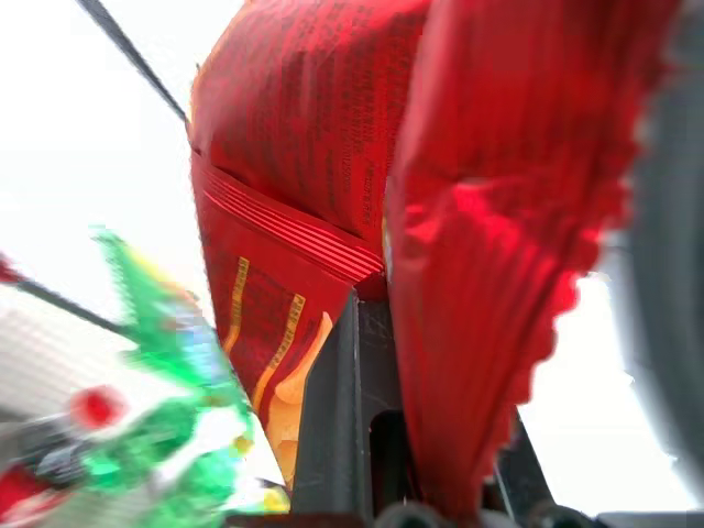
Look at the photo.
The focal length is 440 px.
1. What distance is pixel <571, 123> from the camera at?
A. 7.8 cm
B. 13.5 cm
A
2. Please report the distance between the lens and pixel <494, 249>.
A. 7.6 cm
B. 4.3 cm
A
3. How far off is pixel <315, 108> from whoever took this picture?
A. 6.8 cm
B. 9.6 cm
B
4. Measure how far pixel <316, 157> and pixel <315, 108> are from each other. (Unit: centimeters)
1.1 cm
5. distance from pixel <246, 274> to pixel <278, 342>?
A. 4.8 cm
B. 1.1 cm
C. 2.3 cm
C
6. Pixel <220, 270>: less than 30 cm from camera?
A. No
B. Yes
B
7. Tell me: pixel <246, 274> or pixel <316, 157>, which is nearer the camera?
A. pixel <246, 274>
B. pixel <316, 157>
B
